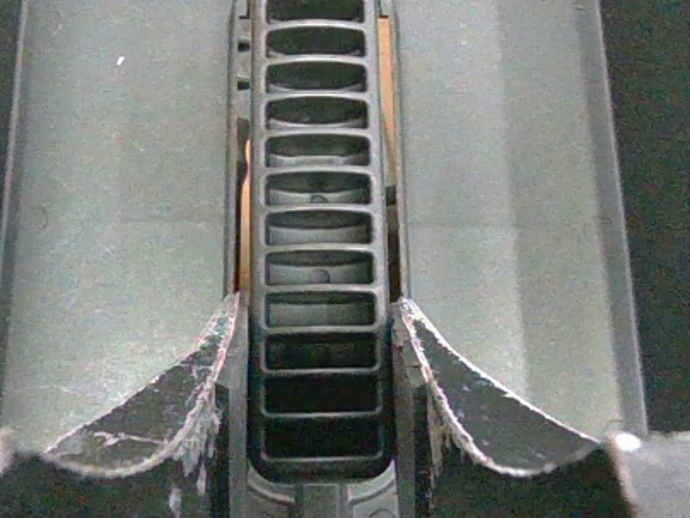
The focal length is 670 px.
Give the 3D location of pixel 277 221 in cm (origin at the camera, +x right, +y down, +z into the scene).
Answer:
(-1.3, -0.7, 12.9)

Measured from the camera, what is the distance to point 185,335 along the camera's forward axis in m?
0.174

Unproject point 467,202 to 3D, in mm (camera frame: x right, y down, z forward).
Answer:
(34, -16, 190)

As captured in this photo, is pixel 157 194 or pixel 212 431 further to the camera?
pixel 157 194

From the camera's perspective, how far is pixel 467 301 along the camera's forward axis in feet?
0.606

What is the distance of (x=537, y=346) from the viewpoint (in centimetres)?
18.4

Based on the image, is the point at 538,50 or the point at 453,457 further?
the point at 538,50

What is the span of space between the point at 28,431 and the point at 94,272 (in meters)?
0.043

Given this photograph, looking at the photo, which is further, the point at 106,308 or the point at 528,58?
the point at 528,58

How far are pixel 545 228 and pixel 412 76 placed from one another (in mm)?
58

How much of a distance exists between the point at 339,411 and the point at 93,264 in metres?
0.113

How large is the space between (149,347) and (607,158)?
0.139 meters

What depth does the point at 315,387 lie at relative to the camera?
96mm

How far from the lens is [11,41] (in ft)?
0.604

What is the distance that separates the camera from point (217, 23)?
0.192 m

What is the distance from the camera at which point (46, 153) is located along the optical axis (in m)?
0.182

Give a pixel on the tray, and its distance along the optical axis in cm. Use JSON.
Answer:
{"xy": [115, 132], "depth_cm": 18.4}

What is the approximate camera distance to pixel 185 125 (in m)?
0.185
